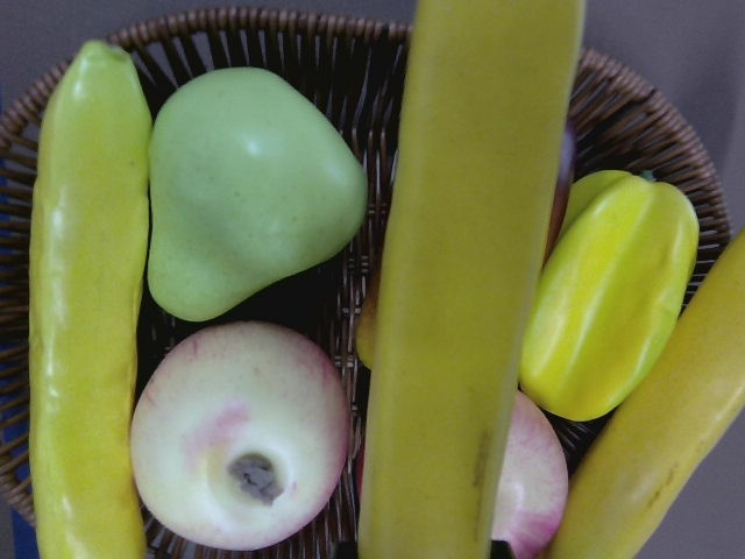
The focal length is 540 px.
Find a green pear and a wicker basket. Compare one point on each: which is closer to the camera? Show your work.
Green pear: at (260, 185), depth ≈ 15.5 cm
Wicker basket: at (345, 63), depth ≈ 19.5 cm
Compare the depths: 15.5 < 19.5
Closer to the camera: green pear
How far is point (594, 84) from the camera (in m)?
0.205
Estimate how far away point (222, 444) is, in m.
0.173
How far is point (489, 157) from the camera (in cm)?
11.0
